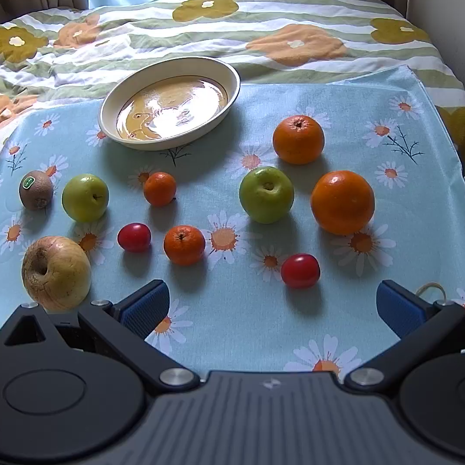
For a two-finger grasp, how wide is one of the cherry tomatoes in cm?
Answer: 3.4
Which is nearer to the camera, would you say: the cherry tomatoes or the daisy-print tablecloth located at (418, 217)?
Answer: cherry tomatoes
